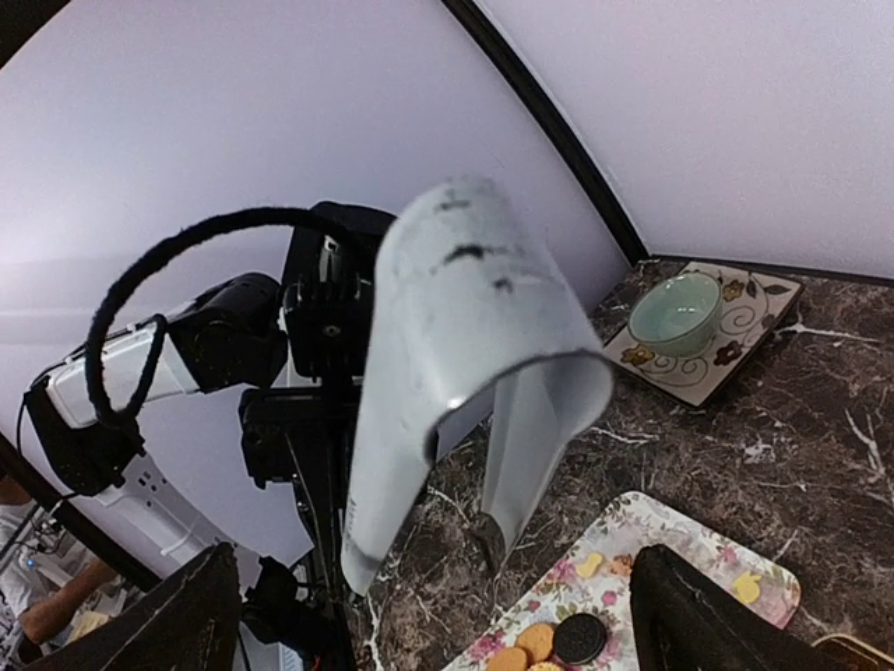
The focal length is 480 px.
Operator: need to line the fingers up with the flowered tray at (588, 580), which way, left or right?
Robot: right
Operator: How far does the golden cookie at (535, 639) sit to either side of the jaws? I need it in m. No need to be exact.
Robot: 0.09 metres to the right
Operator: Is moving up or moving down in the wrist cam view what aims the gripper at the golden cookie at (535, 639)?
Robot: down
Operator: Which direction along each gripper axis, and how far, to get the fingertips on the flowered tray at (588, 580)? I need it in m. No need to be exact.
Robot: 0.14 metres to the right / 0.28 metres down / 0.19 metres forward
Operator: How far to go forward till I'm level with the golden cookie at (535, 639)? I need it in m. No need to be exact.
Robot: 0.15 metres
